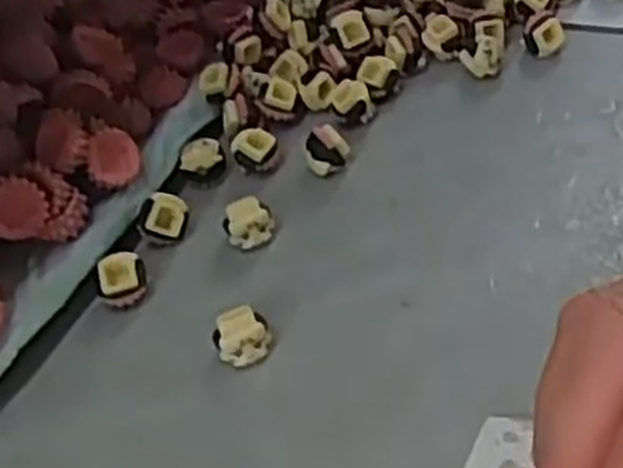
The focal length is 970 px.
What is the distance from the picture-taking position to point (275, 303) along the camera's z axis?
1.008 feet

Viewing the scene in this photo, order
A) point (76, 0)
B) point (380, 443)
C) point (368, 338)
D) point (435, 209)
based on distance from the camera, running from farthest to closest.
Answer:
point (76, 0)
point (435, 209)
point (368, 338)
point (380, 443)

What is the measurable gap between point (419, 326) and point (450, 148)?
83 mm

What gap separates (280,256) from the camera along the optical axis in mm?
324

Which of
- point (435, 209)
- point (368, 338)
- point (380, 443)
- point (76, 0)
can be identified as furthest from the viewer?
point (76, 0)

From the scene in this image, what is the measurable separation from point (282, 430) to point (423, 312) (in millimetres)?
55

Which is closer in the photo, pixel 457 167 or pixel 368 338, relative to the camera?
pixel 368 338

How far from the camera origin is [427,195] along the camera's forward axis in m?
0.327

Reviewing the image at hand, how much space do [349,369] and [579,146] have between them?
0.394 feet

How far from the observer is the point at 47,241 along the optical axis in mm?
327

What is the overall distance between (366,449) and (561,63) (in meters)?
0.181

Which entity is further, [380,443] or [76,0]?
[76,0]

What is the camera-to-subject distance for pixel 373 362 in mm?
284

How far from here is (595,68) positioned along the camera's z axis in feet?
1.187

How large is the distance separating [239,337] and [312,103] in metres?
0.117

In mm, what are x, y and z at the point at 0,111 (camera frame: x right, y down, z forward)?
(-103, -41, 336)

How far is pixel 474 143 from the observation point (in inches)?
13.58

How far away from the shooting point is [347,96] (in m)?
0.356

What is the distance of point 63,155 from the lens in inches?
12.93

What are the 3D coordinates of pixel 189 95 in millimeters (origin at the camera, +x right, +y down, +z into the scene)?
(-46, -52, 372)

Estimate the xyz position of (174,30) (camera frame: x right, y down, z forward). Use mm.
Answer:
(-53, -80, 386)

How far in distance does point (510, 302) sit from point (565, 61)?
4.91 inches

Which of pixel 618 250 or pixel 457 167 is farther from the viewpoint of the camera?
pixel 457 167
